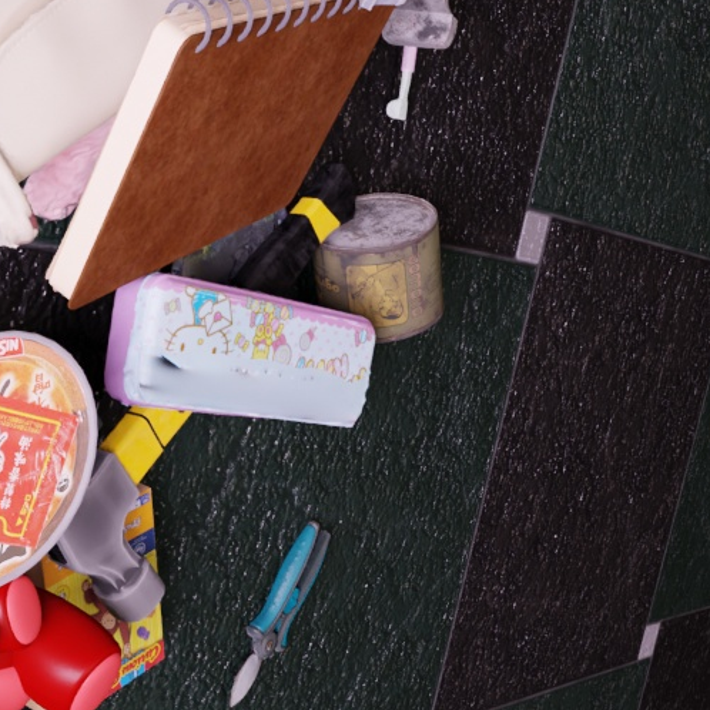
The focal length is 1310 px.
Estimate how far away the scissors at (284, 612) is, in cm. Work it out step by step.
Opposite edges: (318, 523), (231, 708)
Physical size across the view ~ 15.5 cm
Apparent size = sqrt((318 - 231)**2 + (708 - 523)**2) = 204 px
Distance = focal length * physical size / apparent size = 1310 * 15.5 / 204 = 99.5 cm
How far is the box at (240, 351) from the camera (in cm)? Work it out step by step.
Opposite edges: (108, 335), (371, 367)
Physical size across the view ~ 15.7 cm
Apparent size = sqrt((371 - 108)**2 + (367 - 335)**2) = 265 px
Distance = focal length * physical size / apparent size = 1310 * 15.7 / 265 = 77.6 cm
